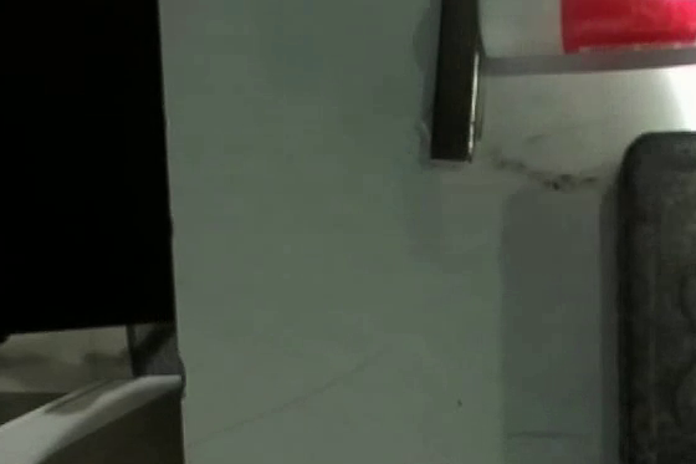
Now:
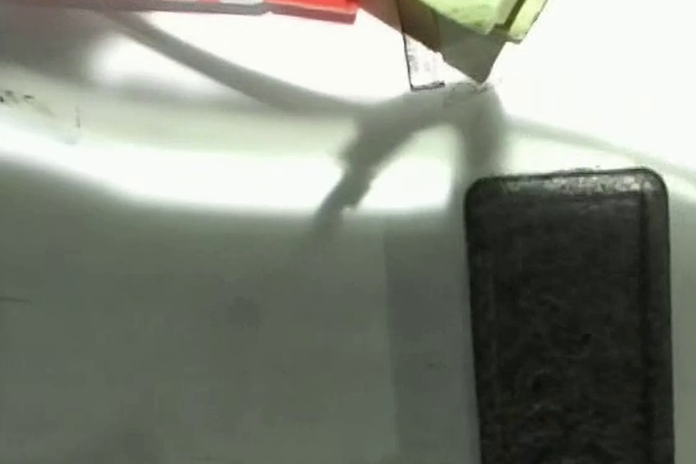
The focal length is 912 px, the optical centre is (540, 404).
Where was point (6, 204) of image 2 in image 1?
[557, 314]
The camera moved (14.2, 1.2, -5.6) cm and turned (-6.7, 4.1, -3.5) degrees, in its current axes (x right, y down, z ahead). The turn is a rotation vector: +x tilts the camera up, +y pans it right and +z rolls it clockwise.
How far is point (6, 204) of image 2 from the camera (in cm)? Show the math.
In image 1: (557, 314)
Lens distortion: small
With the camera's turn undone = (557, 314) rotated by (6.7, -4.1, 3.5) degrees = (500, 204)
Shift in x = 500 - 6 = 494 px
Pixels from centre = 500 - 540 = -40 px
Depth = (focal length × move right - pixels from centre × move ahead) / shift = (912 × 14.2 - (-40) × (-5.6)) / 494 = (12950.4 - 224) / 494 = 12726.4 / 494 = 25.8 cm
